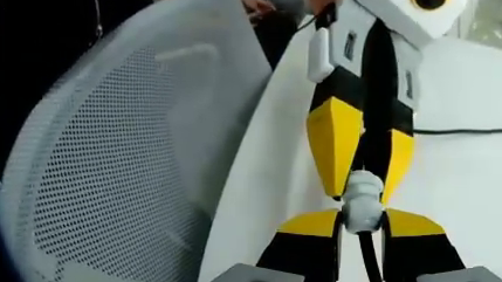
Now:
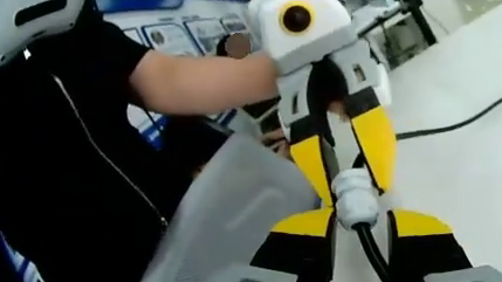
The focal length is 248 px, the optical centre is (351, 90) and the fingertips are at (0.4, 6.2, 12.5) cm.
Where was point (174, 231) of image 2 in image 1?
[103, 47]
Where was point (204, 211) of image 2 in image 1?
[144, 39]
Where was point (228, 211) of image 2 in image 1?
[163, 46]
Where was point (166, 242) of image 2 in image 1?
[89, 56]
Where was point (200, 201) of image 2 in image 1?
[146, 29]
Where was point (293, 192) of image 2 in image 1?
[231, 61]
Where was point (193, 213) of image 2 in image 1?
[133, 37]
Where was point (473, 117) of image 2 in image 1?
[439, 131]
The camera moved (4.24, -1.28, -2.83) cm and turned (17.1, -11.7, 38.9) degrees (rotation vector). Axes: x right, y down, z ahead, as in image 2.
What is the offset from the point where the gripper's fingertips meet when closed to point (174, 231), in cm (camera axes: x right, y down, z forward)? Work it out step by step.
Match in image 1: (103, 47)
Lens distortion: too large to triangulate
Depth ~ 20.4 cm
Right of the camera ~ -21.2 cm
Down from the camera ~ 16.8 cm
Offset = (right, down, depth) - fingertips = (-21.2, 16.8, 20.4) - (0.4, 6.2, 12.5) = (-21.6, 10.6, 7.9) cm
Between the fingers? no
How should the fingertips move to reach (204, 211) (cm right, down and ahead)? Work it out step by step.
Match in image 1: (144, 39)
Lens distortion: too large to triangulate
Depth ~ 24.4 cm
Right of the camera ~ -18.5 cm
Down from the camera ~ 15.1 cm
Offset = (right, down, depth) - fingertips = (-18.5, 15.1, 24.4) - (0.4, 6.2, 12.5) = (-18.9, 8.9, 11.9) cm
Between the fingers? no
